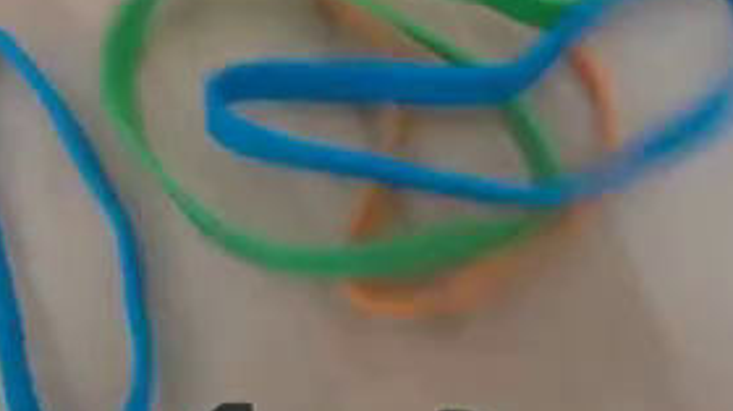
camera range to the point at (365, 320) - 5.0 inches.
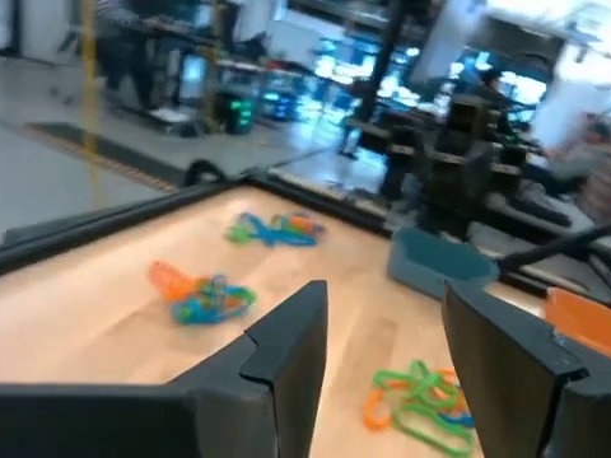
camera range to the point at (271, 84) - 179.8 inches.
